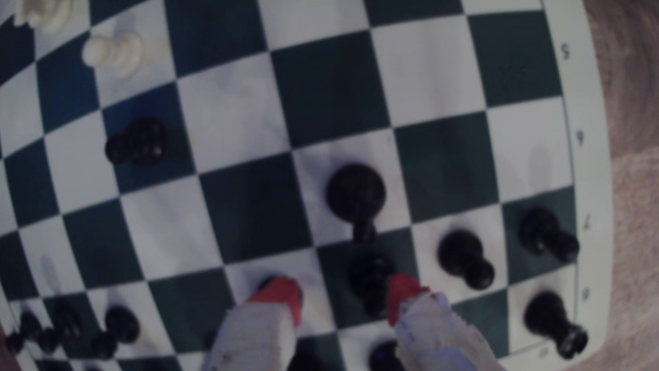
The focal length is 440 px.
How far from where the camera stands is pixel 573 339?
0.457ft

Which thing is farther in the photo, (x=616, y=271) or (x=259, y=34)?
(x=616, y=271)

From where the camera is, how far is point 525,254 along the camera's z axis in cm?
16.9

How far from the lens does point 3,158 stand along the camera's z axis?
156 millimetres

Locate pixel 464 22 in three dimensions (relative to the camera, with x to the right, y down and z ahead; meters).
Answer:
(0.051, -0.063, 0.151)

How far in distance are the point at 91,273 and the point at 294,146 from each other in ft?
0.36

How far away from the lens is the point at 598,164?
0.533 feet

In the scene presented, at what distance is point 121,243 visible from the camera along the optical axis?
0.17 metres

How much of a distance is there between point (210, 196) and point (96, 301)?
81 mm

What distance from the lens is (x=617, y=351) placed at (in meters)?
0.18

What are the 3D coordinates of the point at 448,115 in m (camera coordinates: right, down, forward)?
(0.044, -0.026, 0.158)

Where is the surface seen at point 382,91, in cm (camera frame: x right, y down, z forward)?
(1.9, -3.4, 15.6)

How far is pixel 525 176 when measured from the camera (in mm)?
163

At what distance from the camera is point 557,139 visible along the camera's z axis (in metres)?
0.16

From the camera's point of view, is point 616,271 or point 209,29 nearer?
point 209,29

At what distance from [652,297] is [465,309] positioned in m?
0.13

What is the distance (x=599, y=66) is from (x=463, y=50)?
2.74 inches

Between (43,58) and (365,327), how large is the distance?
0.19 metres

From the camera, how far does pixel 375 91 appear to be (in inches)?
6.15

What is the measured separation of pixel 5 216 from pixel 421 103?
0.21 meters
